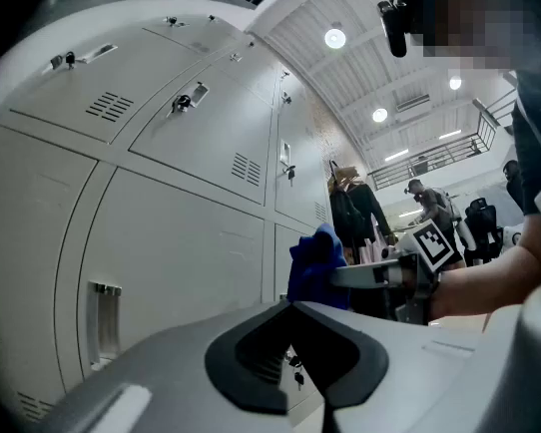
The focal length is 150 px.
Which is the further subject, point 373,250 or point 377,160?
point 377,160

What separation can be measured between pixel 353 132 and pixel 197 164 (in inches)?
203.43

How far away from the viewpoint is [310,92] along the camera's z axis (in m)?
3.398

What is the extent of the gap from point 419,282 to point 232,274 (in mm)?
265

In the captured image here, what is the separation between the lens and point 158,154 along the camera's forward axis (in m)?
0.205

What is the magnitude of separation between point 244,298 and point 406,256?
9.78 inches

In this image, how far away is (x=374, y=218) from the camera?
136.1 cm

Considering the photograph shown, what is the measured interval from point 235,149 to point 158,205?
0.199 meters

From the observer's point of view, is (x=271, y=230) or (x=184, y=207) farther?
(x=271, y=230)

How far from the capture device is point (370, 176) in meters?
4.266

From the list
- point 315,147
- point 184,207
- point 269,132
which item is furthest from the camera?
point 315,147

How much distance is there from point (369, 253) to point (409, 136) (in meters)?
4.845

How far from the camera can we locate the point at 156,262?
6.47 inches

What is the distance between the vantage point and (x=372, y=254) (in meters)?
1.278

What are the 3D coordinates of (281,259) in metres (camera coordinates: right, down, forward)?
(0.023, 0.091, 0.306)

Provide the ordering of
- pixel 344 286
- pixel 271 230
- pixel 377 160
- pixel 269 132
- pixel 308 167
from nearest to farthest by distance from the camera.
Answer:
1. pixel 344 286
2. pixel 271 230
3. pixel 269 132
4. pixel 308 167
5. pixel 377 160

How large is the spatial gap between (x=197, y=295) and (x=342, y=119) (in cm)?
528.3

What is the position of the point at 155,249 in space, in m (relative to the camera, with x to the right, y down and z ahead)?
(-0.148, 0.039, 0.169)

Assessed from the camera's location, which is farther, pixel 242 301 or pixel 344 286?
pixel 242 301

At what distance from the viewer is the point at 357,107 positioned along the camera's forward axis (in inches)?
136.66

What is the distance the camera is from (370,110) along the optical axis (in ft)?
11.108

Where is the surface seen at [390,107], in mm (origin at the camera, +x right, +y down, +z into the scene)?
(3374, -3344, 3102)

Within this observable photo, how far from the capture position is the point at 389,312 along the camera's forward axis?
0.144 metres
